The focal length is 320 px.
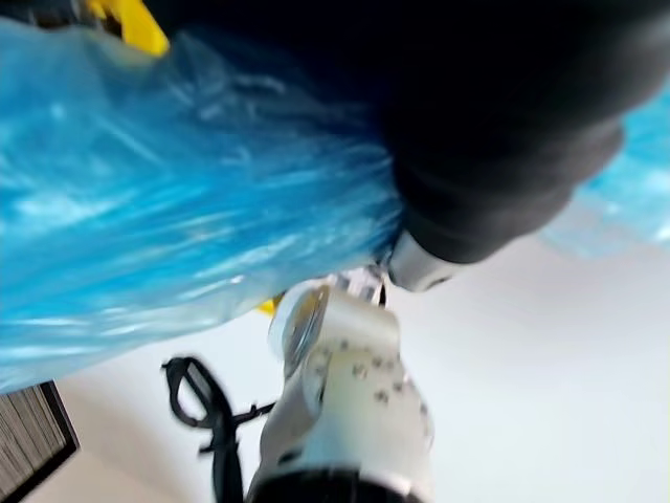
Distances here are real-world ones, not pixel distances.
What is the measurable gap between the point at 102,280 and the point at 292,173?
0.206 ft

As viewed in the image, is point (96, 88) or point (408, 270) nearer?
point (96, 88)

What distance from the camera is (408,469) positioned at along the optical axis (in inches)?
3.77

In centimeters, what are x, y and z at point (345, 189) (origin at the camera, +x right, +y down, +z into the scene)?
(0.1, -2.0, 9.0)

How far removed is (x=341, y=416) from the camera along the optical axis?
105 mm

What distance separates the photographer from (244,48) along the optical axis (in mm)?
72

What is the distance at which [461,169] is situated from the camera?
81 mm

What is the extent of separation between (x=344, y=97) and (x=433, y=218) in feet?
0.14

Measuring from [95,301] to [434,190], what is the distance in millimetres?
102

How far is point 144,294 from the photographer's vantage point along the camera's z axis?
0.302 ft

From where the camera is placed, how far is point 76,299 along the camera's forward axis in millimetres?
88

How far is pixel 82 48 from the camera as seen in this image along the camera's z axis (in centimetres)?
6.7

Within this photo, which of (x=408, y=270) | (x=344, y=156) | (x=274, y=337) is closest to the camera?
(x=344, y=156)

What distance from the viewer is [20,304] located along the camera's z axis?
0.08 m

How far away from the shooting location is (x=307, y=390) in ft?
0.38

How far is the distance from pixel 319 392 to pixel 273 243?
0.197ft

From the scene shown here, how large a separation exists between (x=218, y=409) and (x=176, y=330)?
63mm

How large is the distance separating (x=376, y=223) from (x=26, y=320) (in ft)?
0.32

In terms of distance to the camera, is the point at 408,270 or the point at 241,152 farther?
the point at 408,270

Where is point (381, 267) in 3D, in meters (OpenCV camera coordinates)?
(0.015, 0.003, 0.123)

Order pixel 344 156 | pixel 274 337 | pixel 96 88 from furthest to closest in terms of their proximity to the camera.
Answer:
pixel 274 337 → pixel 344 156 → pixel 96 88

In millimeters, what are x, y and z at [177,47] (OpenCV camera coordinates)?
(-36, -46, 68)

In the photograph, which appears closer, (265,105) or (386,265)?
(265,105)
